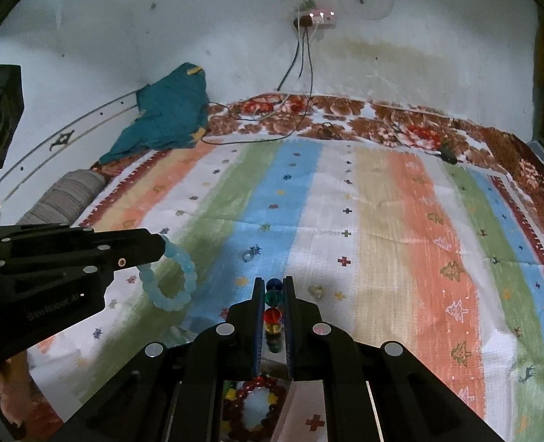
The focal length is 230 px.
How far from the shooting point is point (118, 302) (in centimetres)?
29.5

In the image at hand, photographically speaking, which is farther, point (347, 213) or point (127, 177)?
point (127, 177)

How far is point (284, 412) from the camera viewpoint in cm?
18.0

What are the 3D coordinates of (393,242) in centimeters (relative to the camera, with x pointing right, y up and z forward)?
(20.5, -3.5, 34.9)

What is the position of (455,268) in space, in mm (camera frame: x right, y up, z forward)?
(309, -76, 290)

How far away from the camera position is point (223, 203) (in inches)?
19.00

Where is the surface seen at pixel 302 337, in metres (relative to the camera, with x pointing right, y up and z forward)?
(0.011, -0.042, 0.075)

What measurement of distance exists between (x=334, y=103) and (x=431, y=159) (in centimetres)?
46.2

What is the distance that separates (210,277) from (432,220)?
42.6cm

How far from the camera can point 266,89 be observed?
93.9 centimetres

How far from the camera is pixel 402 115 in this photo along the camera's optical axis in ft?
2.399

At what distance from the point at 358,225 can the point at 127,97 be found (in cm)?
128.8

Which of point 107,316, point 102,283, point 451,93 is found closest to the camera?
point 102,283

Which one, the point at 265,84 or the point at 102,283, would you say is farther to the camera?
the point at 265,84

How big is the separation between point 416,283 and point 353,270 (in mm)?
104

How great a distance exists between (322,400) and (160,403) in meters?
0.215

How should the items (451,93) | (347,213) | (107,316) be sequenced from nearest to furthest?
(107,316), (347,213), (451,93)

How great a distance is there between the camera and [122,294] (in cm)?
30.8

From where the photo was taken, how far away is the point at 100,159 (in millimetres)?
748

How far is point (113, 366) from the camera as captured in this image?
21.0cm

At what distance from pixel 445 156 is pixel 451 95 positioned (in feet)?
1.300

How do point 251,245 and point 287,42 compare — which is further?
point 287,42

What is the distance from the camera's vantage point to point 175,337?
25.4 centimetres
